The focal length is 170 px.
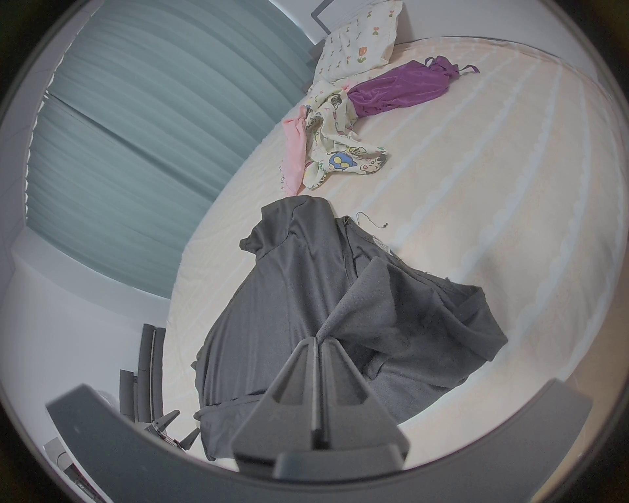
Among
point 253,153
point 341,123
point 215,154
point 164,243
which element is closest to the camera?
point 341,123

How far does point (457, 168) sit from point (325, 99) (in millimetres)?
269

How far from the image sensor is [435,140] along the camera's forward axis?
196 mm

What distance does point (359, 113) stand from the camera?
1.092 ft

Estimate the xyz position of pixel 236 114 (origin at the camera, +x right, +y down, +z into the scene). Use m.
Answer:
(-0.631, -1.121, 1.074)

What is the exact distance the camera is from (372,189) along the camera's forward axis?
0.239 meters

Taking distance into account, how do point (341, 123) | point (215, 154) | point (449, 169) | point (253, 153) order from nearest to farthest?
point (449, 169) < point (341, 123) < point (253, 153) < point (215, 154)

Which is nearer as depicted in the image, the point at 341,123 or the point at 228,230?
the point at 341,123

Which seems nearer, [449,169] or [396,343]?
[396,343]

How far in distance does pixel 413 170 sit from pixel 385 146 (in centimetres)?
8.9

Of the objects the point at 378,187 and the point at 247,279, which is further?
the point at 247,279

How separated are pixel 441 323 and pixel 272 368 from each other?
225mm

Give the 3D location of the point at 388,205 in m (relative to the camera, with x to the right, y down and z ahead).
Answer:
(0.099, -0.061, 0.212)

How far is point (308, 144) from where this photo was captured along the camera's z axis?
30.6cm

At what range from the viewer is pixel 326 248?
228 mm

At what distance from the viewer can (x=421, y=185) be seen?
7.45 inches

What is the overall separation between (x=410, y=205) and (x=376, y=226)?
2.01 inches

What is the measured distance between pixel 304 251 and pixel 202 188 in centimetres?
156.2

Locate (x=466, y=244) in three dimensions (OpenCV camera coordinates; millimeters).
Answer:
(151, -7, 133)

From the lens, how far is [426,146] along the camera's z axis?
203mm

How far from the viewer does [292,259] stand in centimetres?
26.5

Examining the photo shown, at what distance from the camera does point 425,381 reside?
0.100 meters

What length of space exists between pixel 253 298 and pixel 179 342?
1.846 feet
